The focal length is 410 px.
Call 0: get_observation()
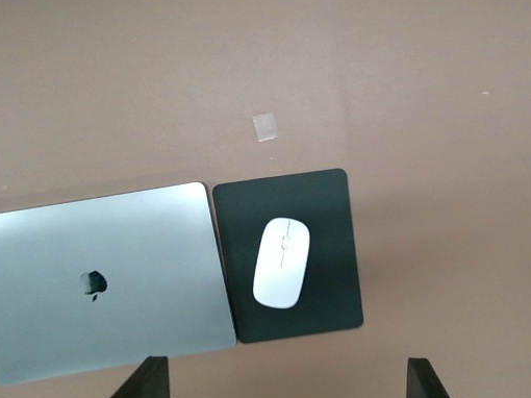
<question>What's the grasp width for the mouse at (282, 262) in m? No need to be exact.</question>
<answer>0.06</answer>
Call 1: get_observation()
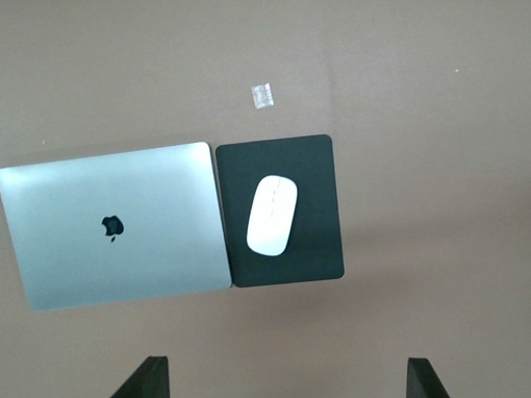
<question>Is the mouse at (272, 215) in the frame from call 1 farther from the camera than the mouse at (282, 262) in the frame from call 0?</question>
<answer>yes</answer>
